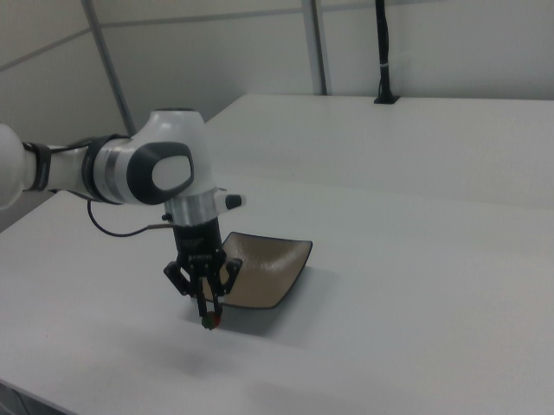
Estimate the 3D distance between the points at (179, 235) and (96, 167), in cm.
17.1
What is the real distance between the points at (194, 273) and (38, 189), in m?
0.28
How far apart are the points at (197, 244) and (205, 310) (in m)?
0.15
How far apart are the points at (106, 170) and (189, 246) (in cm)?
18.4
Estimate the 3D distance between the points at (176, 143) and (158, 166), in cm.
5.4
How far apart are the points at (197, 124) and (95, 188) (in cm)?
17.4
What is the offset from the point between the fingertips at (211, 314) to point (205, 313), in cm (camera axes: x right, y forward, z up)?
-1.0, -0.1, 0.2
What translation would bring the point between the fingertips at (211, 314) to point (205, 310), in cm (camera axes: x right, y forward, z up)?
-1.0, 0.0, 0.6
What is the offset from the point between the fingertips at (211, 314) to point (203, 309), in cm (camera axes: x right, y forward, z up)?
-1.2, -0.9, 0.9
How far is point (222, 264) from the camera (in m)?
0.86
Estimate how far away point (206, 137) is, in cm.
80.7
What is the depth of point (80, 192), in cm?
77.0
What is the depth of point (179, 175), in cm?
74.3
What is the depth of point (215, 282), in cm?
87.1
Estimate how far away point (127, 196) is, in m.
0.72
